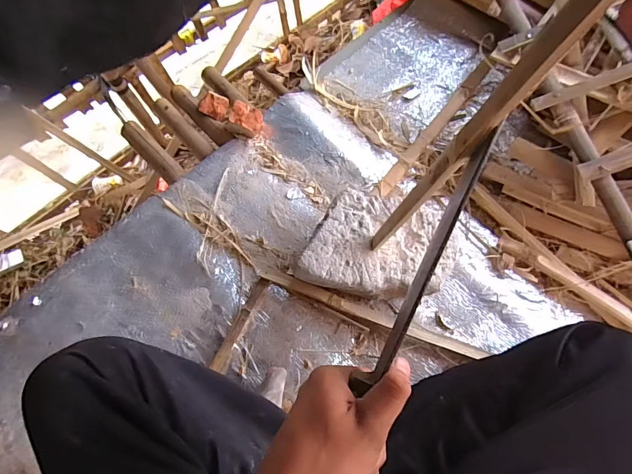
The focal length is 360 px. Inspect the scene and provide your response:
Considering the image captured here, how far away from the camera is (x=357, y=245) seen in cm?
52.4

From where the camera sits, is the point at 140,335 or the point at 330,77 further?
the point at 330,77

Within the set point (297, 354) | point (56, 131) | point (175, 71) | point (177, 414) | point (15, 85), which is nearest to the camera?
point (177, 414)

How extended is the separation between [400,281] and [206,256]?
0.330 metres

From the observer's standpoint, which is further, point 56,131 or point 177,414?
point 56,131

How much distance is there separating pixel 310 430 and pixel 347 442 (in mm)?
24

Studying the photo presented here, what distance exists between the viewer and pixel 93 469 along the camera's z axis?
34.4 cm

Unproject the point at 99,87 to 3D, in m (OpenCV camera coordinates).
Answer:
(-0.605, -0.417, 1.010)

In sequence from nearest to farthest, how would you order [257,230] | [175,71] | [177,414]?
[177,414], [257,230], [175,71]

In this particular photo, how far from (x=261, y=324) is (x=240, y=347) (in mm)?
46

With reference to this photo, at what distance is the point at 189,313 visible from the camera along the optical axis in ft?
1.932

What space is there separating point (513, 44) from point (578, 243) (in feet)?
1.155

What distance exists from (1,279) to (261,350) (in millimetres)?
1074

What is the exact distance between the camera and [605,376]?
391mm

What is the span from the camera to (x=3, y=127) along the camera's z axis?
83.7cm

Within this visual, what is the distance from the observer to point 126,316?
1.933 feet

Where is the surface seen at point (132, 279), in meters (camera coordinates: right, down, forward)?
(-0.312, 0.073, 0.615)

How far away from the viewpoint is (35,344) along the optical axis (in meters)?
0.577

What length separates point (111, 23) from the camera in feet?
2.612

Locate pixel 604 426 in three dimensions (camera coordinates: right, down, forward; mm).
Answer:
(305, 201, 383)

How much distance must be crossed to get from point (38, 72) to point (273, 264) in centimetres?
65.6

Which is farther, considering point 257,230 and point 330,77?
point 330,77

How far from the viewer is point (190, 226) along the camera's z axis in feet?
2.137
